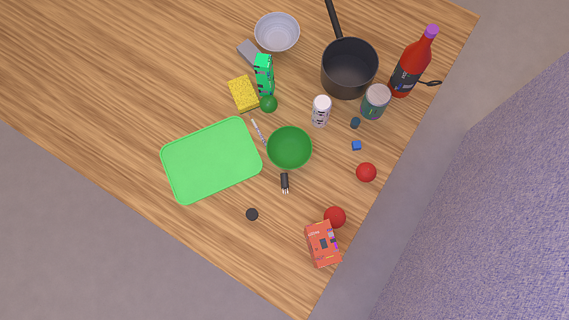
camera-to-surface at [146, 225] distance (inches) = 70.8
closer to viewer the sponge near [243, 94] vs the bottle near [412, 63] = bottle
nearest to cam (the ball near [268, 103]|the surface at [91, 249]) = ball near [268, 103]
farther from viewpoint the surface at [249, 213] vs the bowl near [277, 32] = bowl near [277, 32]
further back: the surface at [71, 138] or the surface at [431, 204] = surface at [431, 204]
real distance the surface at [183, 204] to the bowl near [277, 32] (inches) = 25.1
